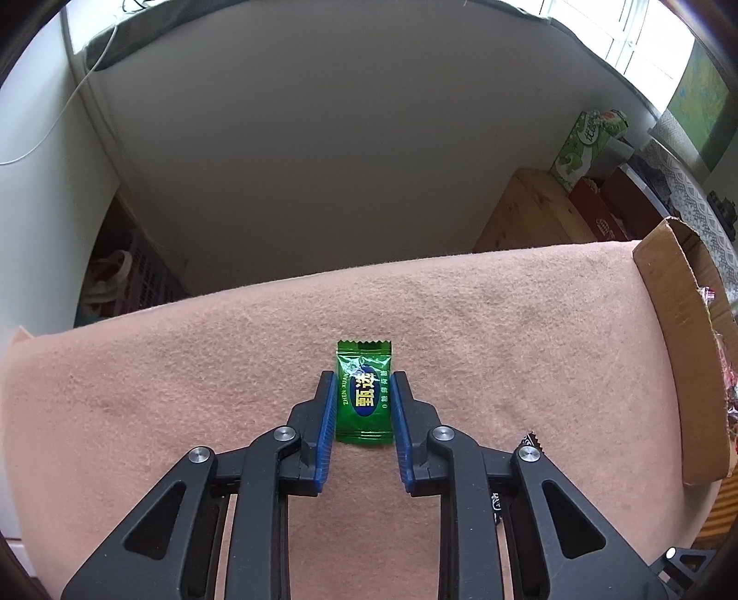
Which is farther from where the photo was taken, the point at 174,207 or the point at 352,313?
the point at 174,207

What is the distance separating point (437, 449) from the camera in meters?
0.073

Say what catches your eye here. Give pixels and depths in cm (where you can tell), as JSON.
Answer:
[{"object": "green candy", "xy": [364, 392], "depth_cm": 11.6}, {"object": "pink felt table cover", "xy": [184, 369], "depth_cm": 11.9}, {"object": "cardboard box", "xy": [682, 333]}]

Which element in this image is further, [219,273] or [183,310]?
[219,273]

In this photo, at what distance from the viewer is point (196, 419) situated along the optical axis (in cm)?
11.0

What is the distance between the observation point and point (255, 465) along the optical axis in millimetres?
63

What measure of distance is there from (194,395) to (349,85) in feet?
1.645

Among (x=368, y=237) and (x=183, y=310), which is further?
(x=368, y=237)

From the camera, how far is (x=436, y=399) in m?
0.125

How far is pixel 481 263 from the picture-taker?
0.532 feet

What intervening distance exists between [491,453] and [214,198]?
0.633 meters

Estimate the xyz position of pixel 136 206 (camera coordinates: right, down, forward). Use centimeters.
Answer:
(-49.7, -21.9, 44.2)

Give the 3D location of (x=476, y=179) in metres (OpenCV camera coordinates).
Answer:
(0.302, -0.342, 0.664)

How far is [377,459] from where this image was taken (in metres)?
0.111

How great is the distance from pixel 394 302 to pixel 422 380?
0.042 meters

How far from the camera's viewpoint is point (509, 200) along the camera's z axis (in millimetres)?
717

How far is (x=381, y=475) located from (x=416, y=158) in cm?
62.3

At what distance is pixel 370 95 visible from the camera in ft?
1.333
